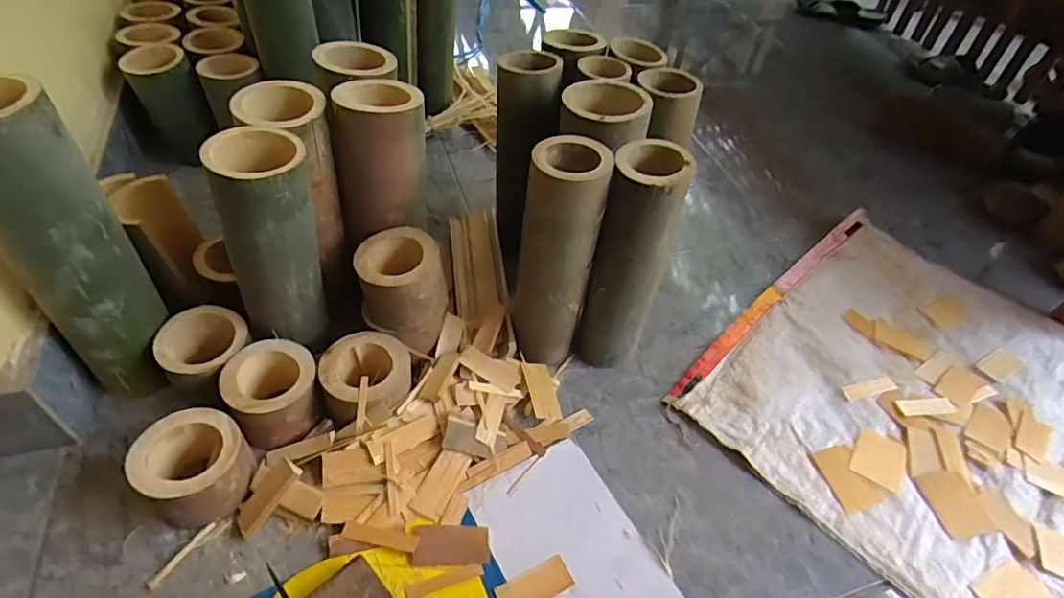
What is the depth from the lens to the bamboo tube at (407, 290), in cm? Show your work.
Edge pixels: (412, 226), (412, 352)
Physical size across the view ≈ 14.4 cm
Apparent size = 352 − 226 = 126 px
Focal length ≈ 560 px
Depth = focal length × physical size / apparent size = 560 × 14.4 / 126 = 64.0 cm
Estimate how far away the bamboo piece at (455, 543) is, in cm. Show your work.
Edge pixels: (411, 553), (489, 553)
Physical size across the view ≈ 7.6 cm
Apparent size = 489 − 411 = 78 px
Depth = focal length × physical size / apparent size = 560 × 7.6 / 78 = 54.6 cm
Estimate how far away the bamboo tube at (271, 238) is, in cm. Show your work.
Edge pixels: (248, 126), (281, 338)
Physical size across the view ≈ 22.3 cm
Apparent size = √((281 − 248)² + (338 − 126)²) = 215 px
Depth = focal length × physical size / apparent size = 560 × 22.3 / 215 = 58.1 cm
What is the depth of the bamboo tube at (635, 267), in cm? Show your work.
Edge pixels: (662, 139), (593, 366)
Physical size across the view ≈ 27.6 cm
Apparent size = √((662 − 593)² + (366 − 139)²) = 237 px
Depth = focal length × physical size / apparent size = 560 × 27.6 / 237 = 65.2 cm
